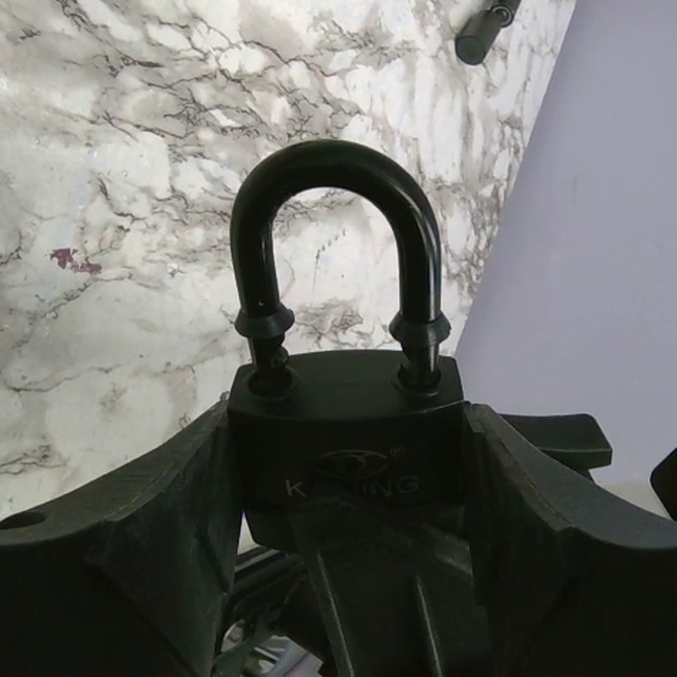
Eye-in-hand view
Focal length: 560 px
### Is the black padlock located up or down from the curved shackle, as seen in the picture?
Down

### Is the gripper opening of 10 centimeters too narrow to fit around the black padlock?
Nope

